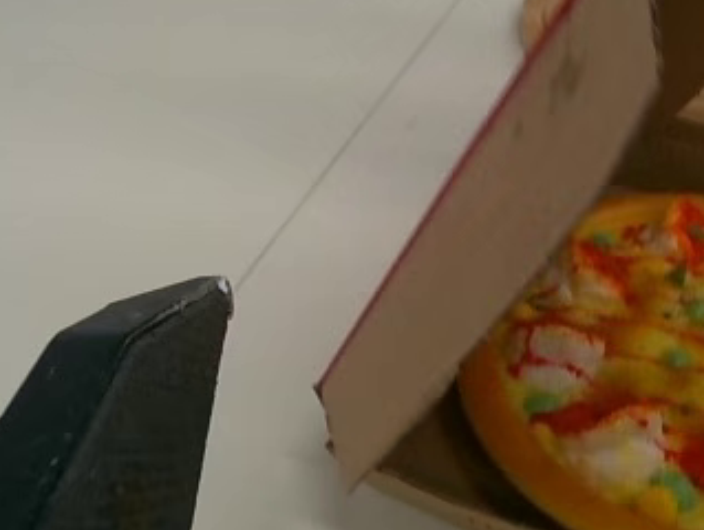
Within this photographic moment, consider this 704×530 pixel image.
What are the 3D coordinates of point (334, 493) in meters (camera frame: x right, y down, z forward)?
(-0.005, 0.070, 0.276)

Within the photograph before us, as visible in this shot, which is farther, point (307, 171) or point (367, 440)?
point (307, 171)

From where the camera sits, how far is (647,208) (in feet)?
1.103

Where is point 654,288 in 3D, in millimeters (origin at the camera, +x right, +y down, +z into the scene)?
(108, 8, 301)

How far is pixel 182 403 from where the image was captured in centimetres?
8.7

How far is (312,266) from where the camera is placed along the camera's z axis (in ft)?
1.170

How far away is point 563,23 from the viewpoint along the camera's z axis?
162mm

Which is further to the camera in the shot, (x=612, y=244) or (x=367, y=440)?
(x=612, y=244)

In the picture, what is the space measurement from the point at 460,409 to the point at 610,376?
2.08 inches

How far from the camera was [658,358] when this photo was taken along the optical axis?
0.901 ft

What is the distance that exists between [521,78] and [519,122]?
0.041ft

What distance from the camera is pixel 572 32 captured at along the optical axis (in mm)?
154

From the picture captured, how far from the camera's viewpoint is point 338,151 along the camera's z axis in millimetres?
414

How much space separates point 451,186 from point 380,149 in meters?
0.208

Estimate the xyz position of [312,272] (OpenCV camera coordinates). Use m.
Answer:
(-0.015, 0.003, 0.354)

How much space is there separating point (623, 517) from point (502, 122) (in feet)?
0.391

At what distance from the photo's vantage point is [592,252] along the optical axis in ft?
1.014

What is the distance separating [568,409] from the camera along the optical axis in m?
0.259

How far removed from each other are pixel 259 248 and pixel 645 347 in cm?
16.4

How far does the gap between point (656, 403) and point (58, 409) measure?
0.223 meters
